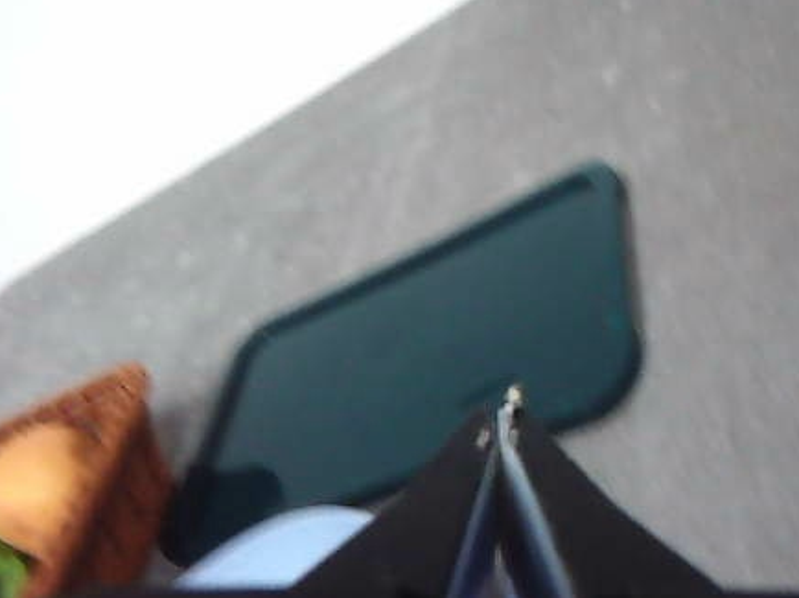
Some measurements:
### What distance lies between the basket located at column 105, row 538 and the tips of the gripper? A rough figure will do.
13 in

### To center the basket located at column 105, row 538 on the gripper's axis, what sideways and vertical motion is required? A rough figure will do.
left: 7 in, then down: 7 in

